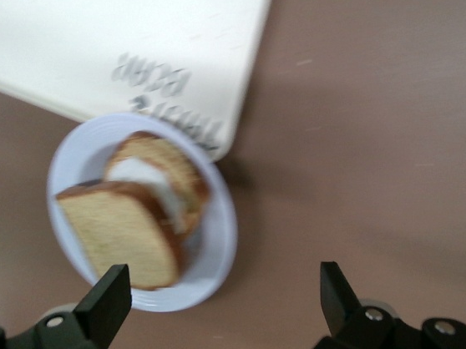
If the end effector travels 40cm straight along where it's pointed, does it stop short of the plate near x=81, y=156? nope
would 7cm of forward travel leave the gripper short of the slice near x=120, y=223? yep
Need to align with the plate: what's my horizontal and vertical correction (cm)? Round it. left by 16cm / up by 3cm
